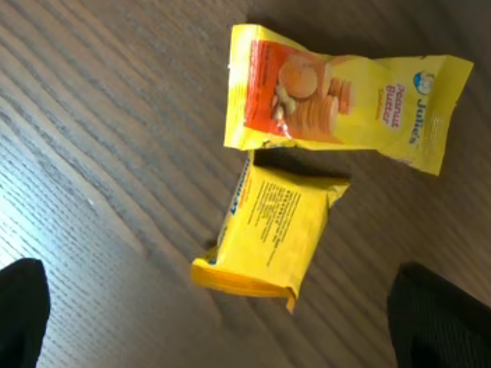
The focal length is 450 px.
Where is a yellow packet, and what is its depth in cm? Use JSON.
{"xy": [313, 101], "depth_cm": 22.8}
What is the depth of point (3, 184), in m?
0.247
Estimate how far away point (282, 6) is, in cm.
25.0
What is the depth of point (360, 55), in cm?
25.7
